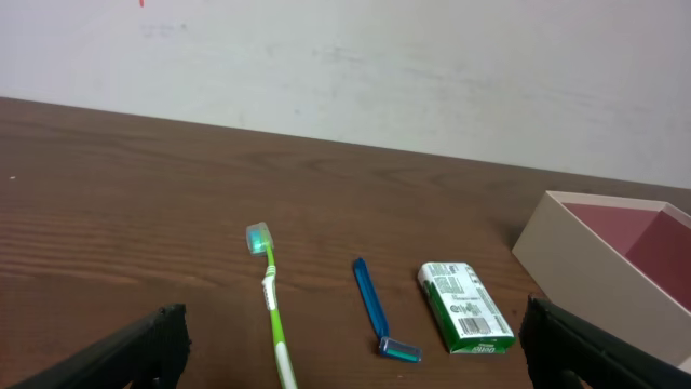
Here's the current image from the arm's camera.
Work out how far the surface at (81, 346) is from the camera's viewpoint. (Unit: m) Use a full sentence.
Along the camera's viewing axis, the surface at (81, 346) is 0.236 m out.

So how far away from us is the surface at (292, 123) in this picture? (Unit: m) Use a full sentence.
Relative to the camera, the surface at (292, 123) sits at a depth of 0.593 m.

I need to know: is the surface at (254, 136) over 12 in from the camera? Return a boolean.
true

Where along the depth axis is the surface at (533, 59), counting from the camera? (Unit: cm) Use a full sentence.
Measured from the camera, the surface at (533, 59) is 58.0 cm away.

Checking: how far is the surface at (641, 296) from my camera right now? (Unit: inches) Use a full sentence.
The camera is separated from the surface at (641, 296) by 11.0 in.

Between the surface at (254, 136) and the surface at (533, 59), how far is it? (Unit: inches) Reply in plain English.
Straight-line distance, the surface at (533, 59) to the surface at (254, 136): 18.9 in.

